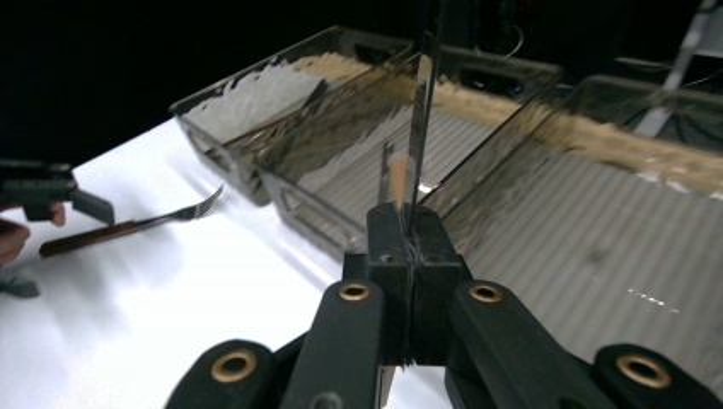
foreground pick, the spot at [316, 275] vs the spot at [239, 196]: spot at [316, 275]
point-to-point distance the spot at [236, 278]–the spot at [306, 377] (cm): 30.0
camera depth of the spot at [283, 328] (cm): 28.5
